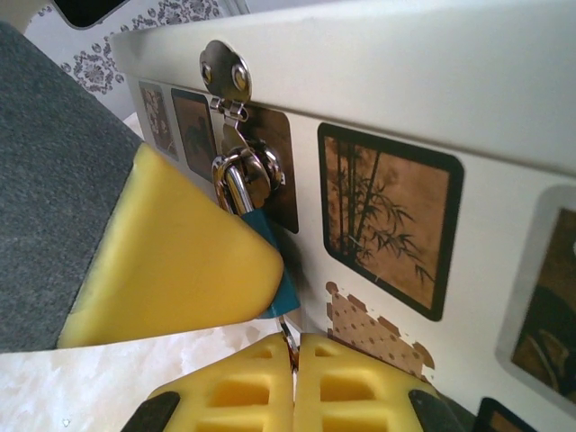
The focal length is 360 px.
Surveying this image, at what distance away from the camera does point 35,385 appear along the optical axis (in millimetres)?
230

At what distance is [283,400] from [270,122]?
0.054m

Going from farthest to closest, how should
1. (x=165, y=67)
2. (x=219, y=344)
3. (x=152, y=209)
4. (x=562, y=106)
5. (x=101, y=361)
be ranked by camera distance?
(x=101, y=361)
(x=219, y=344)
(x=165, y=67)
(x=152, y=209)
(x=562, y=106)

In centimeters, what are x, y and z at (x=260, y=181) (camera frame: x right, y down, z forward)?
(-0.6, -0.9, 8.3)

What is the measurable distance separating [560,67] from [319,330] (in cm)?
7.9

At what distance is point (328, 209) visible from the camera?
0.232 ft

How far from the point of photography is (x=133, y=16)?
0.609 meters

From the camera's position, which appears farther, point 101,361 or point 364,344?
point 101,361

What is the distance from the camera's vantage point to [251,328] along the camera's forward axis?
0.193 meters

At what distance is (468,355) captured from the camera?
5.6 centimetres

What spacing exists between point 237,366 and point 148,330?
21 millimetres

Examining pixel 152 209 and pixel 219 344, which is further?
pixel 219 344

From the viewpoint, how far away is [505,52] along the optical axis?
1.36 inches

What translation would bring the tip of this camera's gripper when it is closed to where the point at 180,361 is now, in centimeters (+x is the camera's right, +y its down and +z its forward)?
(-6.1, 4.4, 10.4)

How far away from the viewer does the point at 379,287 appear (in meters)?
0.068

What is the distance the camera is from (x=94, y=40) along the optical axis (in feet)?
1.906

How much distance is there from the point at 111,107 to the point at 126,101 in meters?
0.029

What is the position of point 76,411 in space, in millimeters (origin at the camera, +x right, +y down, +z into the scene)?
(-122, 111, 202)

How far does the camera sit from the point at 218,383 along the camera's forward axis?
70 millimetres

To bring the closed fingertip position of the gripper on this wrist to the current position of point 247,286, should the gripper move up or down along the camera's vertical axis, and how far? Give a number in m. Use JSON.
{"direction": "up", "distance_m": 0.021}

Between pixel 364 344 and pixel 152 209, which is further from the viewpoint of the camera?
pixel 364 344

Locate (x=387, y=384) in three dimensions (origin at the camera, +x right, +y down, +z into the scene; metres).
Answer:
(0.019, 0.031, 0.066)

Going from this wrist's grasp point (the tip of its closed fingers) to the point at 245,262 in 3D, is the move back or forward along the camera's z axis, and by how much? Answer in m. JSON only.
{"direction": "back", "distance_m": 0.021}

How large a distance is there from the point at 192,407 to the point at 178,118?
0.086 m

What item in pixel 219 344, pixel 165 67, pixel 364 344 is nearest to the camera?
pixel 364 344

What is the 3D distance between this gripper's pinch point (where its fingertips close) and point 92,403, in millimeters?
172
